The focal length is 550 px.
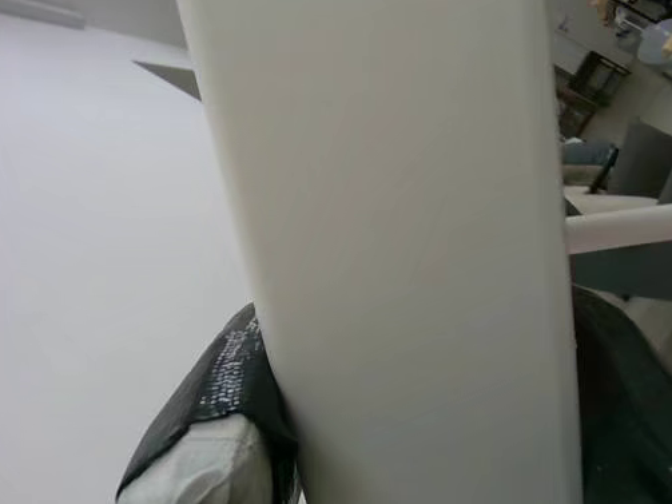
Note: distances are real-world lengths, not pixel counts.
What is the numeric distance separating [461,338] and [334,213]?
0.067 feet

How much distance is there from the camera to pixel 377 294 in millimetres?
62

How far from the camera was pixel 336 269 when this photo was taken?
0.06 meters

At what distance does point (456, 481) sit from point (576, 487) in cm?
1.4

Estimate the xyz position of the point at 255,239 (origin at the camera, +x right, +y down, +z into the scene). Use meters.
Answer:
(-0.009, -0.001, 0.064)

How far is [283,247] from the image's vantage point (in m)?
0.06

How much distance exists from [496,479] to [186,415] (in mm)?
38

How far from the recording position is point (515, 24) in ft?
0.19

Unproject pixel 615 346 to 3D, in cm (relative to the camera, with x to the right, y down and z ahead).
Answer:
(3.2, 1.1, 6.1)

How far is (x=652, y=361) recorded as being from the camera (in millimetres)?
59

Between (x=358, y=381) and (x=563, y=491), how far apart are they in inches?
1.09

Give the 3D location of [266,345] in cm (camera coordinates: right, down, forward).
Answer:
(-0.8, 1.1, 6.7)

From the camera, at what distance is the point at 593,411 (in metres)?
0.06

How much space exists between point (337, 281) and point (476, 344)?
17 mm

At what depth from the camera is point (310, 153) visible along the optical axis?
6.1 centimetres

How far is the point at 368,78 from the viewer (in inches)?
2.31

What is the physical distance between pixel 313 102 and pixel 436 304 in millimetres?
26

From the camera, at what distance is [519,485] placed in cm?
6.5
